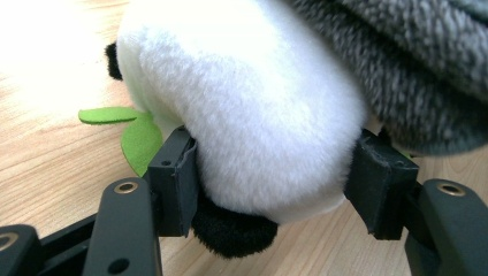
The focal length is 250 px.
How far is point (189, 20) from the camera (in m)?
0.103
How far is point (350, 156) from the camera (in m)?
0.085
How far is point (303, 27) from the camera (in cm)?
9.8
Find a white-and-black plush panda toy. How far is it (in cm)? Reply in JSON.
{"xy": [233, 73], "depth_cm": 9.5}
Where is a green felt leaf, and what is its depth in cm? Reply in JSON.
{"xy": [117, 114], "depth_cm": 16.6}
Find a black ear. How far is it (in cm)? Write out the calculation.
Position in the image: (236, 235)
Edge pixels: (222, 255), (238, 213)
Apparent size = sqrt((238 - 222)^2 + (255 - 213)^2) = 45 px
True size: about 1.7 cm
Depth = focal length * true size / apparent size = 250 * 1.7 / 45 = 9.4 cm
